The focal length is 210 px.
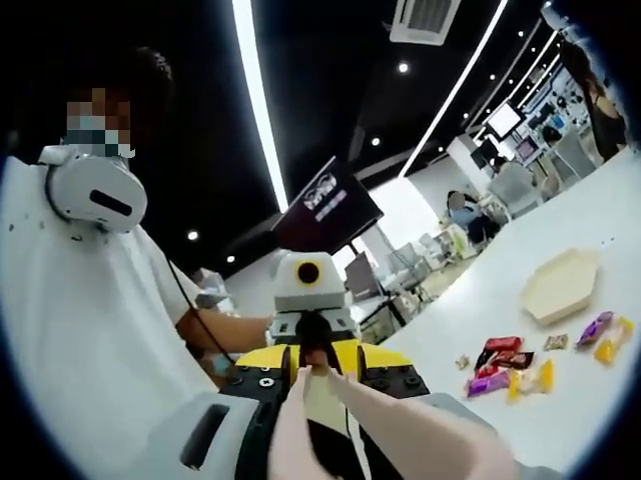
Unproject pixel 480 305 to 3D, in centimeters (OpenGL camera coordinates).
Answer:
(43.3, -16.1, -45.6)

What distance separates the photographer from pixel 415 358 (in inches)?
18.04

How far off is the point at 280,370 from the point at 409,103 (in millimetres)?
4201

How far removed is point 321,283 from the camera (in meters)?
0.23

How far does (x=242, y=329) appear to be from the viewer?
1.132 ft

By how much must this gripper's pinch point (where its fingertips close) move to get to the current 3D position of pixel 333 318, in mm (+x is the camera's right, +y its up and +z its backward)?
(-3, -15, -76)

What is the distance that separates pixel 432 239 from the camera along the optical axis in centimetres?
417.6

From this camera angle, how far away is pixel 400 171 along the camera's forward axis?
5314 mm

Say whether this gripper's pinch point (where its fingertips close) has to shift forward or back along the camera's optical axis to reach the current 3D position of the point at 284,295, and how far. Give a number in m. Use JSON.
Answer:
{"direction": "forward", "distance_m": 0.094}

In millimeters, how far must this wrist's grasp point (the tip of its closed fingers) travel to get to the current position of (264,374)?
65

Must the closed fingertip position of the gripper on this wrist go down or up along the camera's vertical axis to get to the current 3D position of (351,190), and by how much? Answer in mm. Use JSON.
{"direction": "up", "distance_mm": 308}

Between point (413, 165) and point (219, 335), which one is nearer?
point (219, 335)

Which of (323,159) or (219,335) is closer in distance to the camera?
(219,335)

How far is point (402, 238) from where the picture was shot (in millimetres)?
5062

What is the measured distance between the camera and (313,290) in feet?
0.73

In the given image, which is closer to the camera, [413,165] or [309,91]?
[309,91]

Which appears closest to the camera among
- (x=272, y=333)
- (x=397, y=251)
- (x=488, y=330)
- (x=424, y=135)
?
(x=272, y=333)

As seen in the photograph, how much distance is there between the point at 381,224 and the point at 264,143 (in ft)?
12.76

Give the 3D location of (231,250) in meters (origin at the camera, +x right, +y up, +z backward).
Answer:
(-1.934, -0.057, -4.151)

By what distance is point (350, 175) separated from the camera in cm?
88.7

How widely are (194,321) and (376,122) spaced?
383.6 centimetres

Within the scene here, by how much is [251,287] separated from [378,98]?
4.47 metres

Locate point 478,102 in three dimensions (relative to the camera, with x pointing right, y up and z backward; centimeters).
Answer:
(399.1, 377.7, -338.5)

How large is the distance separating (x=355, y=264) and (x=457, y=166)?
21.452 ft

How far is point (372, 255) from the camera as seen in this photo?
5003mm

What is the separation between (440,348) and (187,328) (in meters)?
0.58

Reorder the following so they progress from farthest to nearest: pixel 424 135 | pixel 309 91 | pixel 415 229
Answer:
pixel 415 229 → pixel 424 135 → pixel 309 91
